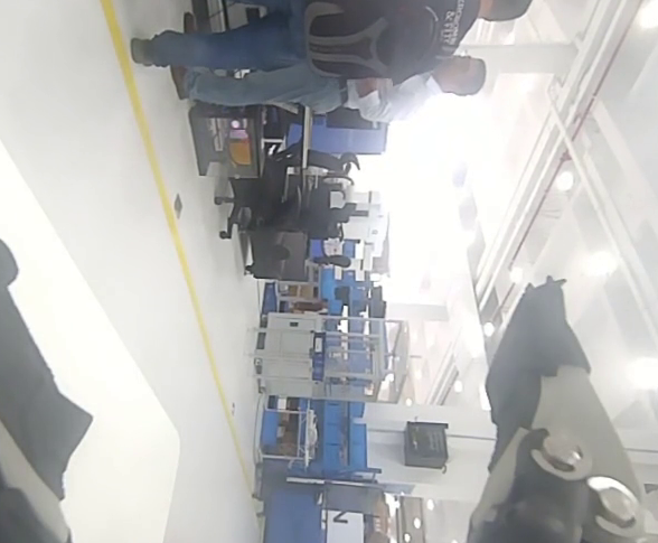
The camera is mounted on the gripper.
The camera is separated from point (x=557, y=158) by 20.8 feet.
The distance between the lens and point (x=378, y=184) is 18.4 feet.
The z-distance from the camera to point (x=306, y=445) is 18.5 feet.
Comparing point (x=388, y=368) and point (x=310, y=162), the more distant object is point (x=388, y=368).
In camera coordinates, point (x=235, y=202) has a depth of 12.8 feet.
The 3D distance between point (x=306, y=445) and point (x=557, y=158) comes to 14.8 feet.
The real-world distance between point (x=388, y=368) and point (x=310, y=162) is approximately 10.0 feet.
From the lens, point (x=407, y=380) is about 21.7 feet away.
